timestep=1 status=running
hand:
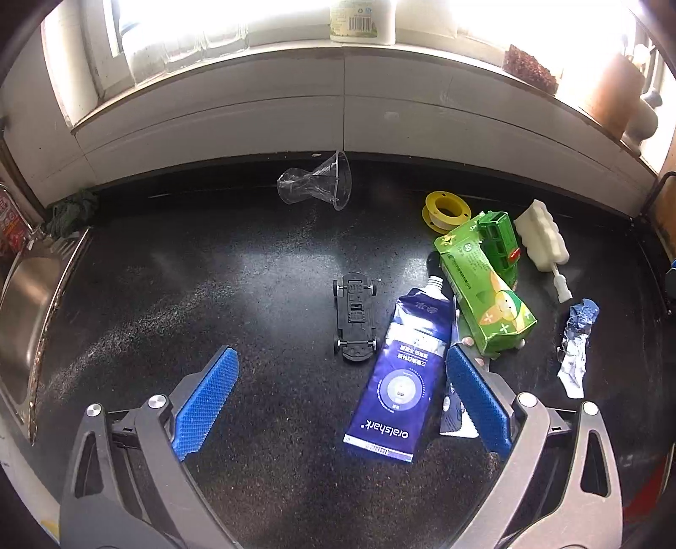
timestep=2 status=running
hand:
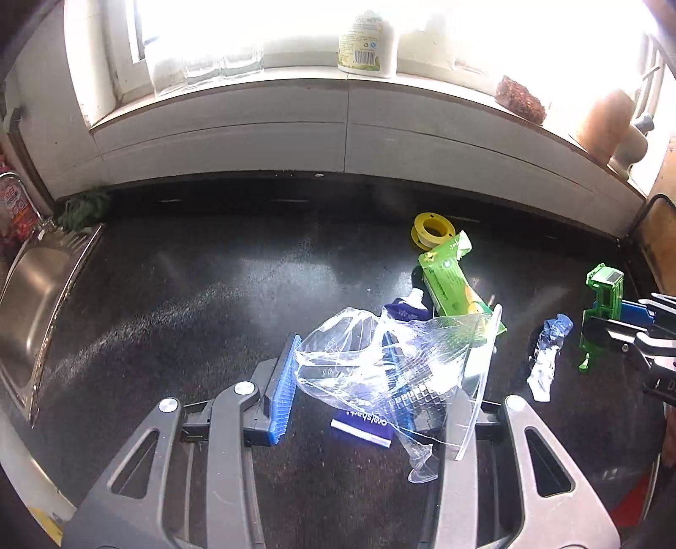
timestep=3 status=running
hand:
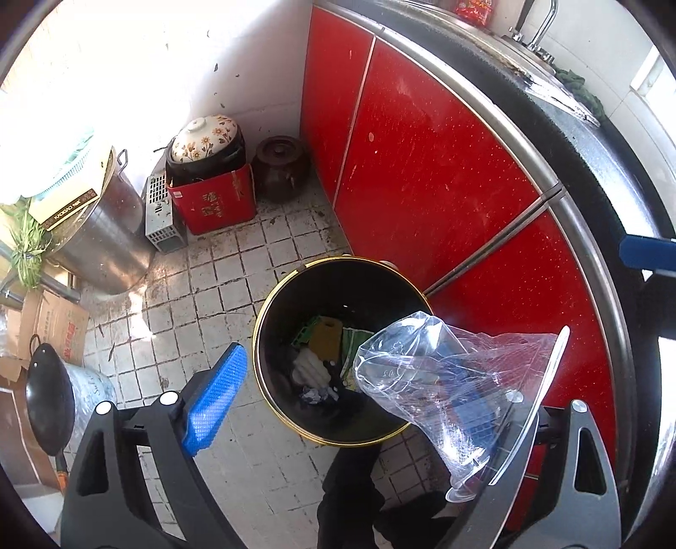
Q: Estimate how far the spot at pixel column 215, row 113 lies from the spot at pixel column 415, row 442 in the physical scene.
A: 1306 mm
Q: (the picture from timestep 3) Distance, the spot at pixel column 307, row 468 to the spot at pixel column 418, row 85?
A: 961 mm
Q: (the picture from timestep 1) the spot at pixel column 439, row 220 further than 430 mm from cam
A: Nope
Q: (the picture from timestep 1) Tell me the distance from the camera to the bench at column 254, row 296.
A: 232 mm
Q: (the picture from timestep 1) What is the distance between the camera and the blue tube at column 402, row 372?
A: 183 mm
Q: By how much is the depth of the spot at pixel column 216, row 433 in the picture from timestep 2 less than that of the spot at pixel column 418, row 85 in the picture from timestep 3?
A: 234 mm
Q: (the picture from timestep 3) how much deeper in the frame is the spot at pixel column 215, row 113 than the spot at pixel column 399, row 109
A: 342 mm
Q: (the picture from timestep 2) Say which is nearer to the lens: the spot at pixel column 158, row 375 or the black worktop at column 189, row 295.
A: The spot at pixel column 158, row 375
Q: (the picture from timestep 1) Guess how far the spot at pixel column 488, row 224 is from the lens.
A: 204 mm
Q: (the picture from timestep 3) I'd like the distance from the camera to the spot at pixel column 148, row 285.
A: 766 mm
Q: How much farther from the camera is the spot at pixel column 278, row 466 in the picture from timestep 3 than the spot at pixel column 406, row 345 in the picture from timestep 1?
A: 426 mm
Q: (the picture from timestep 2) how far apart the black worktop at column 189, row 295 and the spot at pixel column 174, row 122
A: 245 mm
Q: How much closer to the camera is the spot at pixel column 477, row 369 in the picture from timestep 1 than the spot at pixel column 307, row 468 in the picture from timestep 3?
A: 546 mm
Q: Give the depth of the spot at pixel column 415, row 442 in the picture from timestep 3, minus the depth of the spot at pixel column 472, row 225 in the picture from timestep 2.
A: 347 mm
